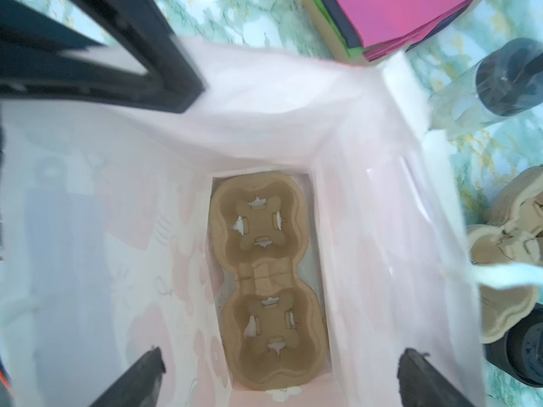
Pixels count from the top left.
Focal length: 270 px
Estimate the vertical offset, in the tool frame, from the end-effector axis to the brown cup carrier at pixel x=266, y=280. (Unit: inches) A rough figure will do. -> 4 inches down
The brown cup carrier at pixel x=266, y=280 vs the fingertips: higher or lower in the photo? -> higher
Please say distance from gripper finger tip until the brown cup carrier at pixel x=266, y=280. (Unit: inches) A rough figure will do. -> about 8 inches
